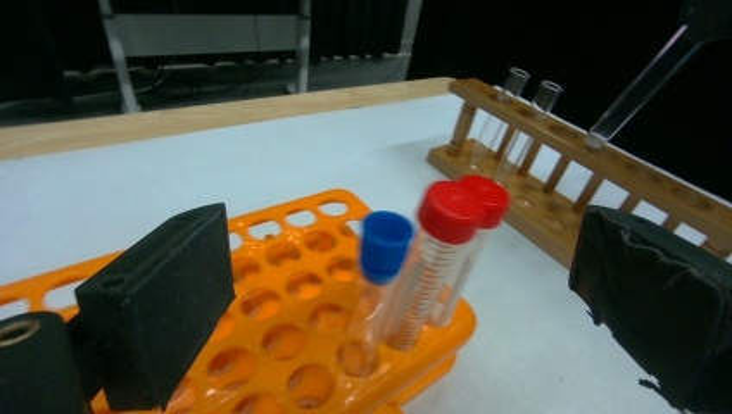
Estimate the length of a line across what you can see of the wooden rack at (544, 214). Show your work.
Real size ≈ 8.7 cm
Opposite edges: (547, 251), (600, 148)
Apparent size = sqrt((600 - 547)^2 + (251 - 148)^2) = 116 px
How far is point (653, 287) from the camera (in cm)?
6.6
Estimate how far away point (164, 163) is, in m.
0.318
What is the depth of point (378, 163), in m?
0.369
